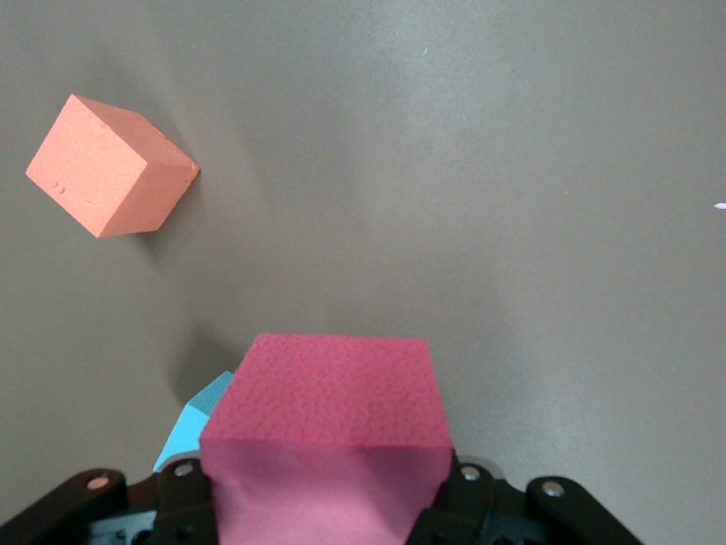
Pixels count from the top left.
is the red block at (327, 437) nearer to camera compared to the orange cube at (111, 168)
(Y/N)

Y

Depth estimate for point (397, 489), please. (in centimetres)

10.6 cm, roughly.

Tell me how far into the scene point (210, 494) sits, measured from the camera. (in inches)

4.2 in or so.

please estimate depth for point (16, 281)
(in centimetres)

Maybe 35.1 cm.

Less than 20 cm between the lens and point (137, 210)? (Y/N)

N

